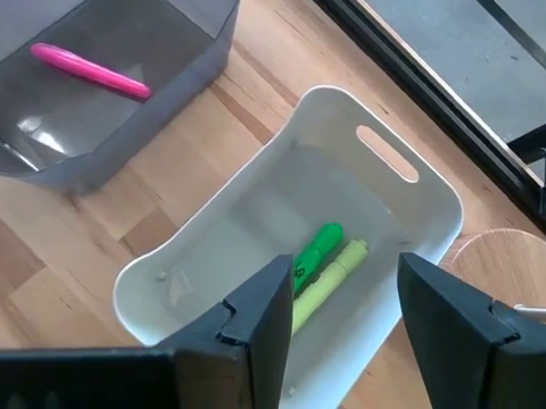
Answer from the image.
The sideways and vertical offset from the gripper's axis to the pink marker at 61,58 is 20 centimeters left and 6 centimeters up.
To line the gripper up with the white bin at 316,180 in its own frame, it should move 1 centimeter left and 3 centimeters down.
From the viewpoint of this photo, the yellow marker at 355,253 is 29 centimeters away.
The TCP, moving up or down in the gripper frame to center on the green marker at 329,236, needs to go 7 centimeters down.
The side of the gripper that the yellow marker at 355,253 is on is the right.
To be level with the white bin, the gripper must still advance 20 centimeters.
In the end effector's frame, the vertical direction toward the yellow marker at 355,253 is down.
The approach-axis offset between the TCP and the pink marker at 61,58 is 20 centimeters.
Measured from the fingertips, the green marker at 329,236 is 18 centimeters away.
